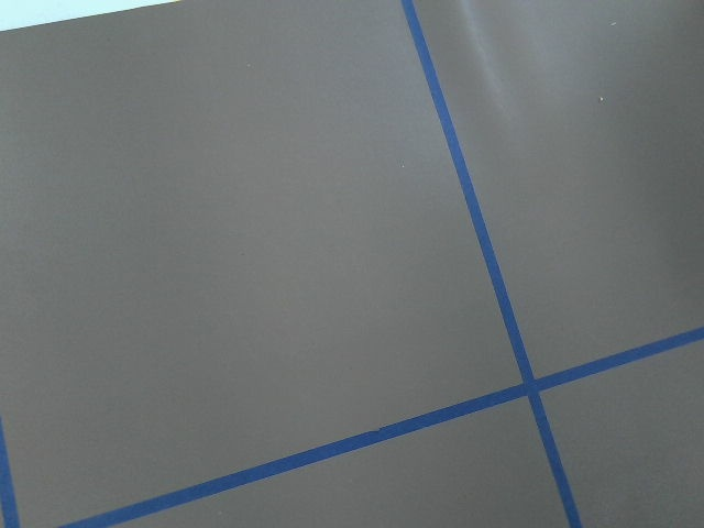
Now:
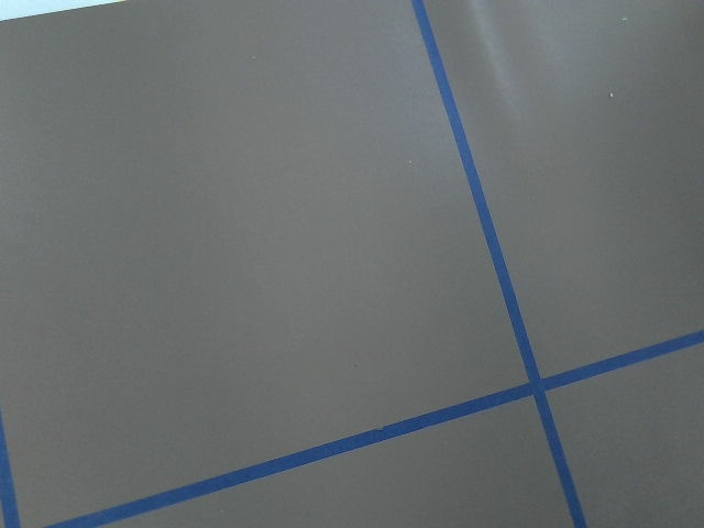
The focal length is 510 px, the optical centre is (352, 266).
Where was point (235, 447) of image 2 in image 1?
[233, 449]
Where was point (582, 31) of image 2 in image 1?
[572, 36]
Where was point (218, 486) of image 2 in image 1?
[216, 489]
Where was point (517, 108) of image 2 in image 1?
[509, 112]
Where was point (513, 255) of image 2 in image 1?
[506, 258]
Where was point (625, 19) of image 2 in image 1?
[614, 24]
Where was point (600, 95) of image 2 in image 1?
[590, 99]
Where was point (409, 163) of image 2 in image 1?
[403, 167]
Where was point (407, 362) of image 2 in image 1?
[402, 364]
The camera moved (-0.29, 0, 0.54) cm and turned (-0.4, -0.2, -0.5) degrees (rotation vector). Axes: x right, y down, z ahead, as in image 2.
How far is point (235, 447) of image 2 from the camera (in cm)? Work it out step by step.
Same point in image 1: (233, 449)
Lens distortion: small
With the camera's turn undone = (233, 449) rotated by (0.4, 0.2, 0.5) degrees = (234, 444)
Parallax in y = 444 − 447 = -3 px, too small to triangulate
Depth by eye ≈ 38.6 cm
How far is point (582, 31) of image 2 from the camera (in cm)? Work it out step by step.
Same point in image 1: (572, 36)
Lens distortion: small
With the camera's turn undone = (572, 36) rotated by (0.4, 0.2, 0.5) degrees = (577, 33)
Parallax in x = 577 − 582 = -5 px, too small to triangulate
Depth by eye ≈ 48.1 cm
